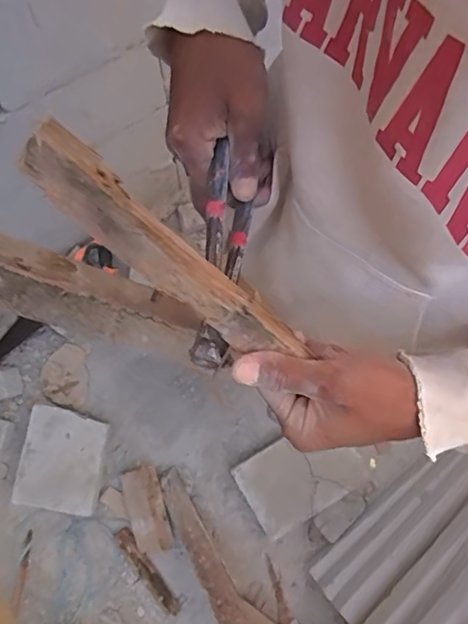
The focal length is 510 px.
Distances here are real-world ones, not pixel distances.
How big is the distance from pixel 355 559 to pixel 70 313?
102.9 centimetres

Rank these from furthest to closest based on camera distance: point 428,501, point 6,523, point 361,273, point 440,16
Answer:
1. point 6,523
2. point 428,501
3. point 361,273
4. point 440,16

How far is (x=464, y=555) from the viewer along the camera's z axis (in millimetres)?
944

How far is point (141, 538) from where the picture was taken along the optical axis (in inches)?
50.90

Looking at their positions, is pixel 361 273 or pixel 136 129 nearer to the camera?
pixel 361 273

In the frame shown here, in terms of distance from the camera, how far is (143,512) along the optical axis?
1.254m

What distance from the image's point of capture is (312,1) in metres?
0.289

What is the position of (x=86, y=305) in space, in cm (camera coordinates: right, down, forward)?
(-13.0, -0.6, 45.0)

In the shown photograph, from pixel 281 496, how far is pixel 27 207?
0.912 m

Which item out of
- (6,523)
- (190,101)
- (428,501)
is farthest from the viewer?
(6,523)

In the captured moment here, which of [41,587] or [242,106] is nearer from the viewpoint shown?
[242,106]

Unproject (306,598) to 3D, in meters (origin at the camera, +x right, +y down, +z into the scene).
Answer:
(0.183, 0.723, 1.285)

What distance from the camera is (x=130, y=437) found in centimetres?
137.0

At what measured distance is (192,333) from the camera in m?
0.479

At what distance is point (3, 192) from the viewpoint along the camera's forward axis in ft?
3.498

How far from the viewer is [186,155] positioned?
1.189ft

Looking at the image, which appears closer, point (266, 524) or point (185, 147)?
point (185, 147)

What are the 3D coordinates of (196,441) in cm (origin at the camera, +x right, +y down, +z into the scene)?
(-10.3, 35.7, 140.1)

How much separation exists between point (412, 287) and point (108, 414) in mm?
1085

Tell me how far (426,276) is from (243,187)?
15.1cm

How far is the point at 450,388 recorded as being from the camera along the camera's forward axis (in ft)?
1.101

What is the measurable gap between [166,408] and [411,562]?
0.703 meters

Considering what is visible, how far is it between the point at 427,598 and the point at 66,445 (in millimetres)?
865
